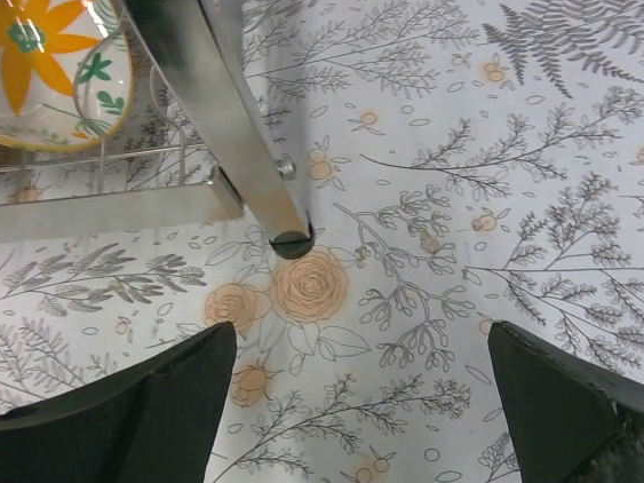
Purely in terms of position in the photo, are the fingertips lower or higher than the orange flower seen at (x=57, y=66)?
lower
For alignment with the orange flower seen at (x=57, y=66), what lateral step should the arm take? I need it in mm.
left 154 millimeters
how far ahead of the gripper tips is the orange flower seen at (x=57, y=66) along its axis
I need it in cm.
~14.2 centimeters
